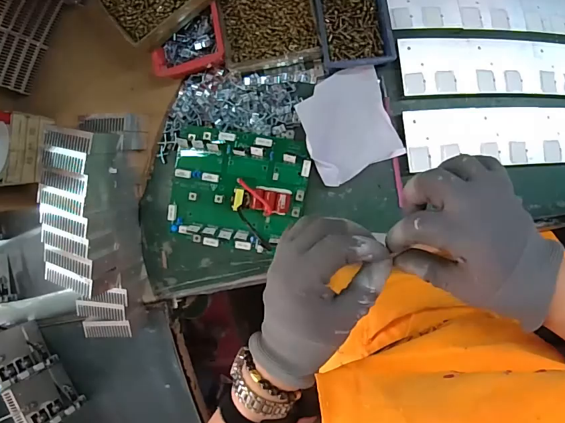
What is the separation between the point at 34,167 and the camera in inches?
21.92

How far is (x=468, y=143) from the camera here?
528mm

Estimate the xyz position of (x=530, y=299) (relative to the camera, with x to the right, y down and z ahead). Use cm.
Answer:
(17.3, 5.9, 24.6)

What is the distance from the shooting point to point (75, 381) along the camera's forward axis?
650 millimetres

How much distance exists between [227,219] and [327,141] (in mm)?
173

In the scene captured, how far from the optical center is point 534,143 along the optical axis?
516 mm

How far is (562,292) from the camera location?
243 millimetres

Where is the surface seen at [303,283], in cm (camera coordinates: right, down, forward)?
(1.5, 5.0, 28.0)

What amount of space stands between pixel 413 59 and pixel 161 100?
35.9 centimetres

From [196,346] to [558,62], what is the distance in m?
0.990

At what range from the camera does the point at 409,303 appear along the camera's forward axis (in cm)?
41.7

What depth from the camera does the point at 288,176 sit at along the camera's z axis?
56.9cm

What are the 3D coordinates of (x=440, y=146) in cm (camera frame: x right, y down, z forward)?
(21.3, -9.4, 53.2)

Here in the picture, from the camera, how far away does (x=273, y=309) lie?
301 mm

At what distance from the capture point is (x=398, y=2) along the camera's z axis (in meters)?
0.517
